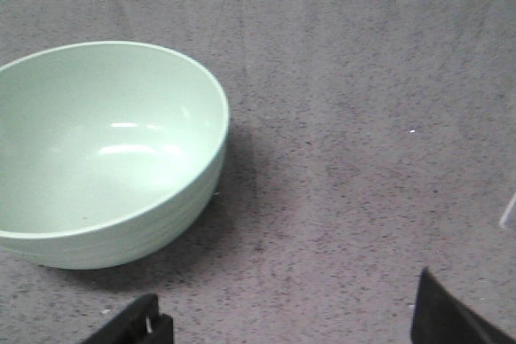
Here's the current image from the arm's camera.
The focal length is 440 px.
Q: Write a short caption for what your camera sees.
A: An empty pale green bowl sits on a speckled grey surface.
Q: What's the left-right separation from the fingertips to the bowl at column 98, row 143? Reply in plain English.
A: The horizontal offset in the image from the tool tip to the bowl at column 98, row 143 is 16.3 centimeters left.
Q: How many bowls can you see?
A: Just one.
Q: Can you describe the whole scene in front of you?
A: A smooth, pale green bowl with nothing in it rests on the left side of a speckled, greyish surface. Most of the rest of the surface is bare, apart from a small part of a light-coloured object at the right edge. Two dark, blurry gripper tips poke in at the bottom of the view.
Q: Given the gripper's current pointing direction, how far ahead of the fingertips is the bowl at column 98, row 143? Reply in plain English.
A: The forward offset of the bowl at column 98, row 143 from the gripper's fingertips along the gripper's axis is 27.5 centimeters.
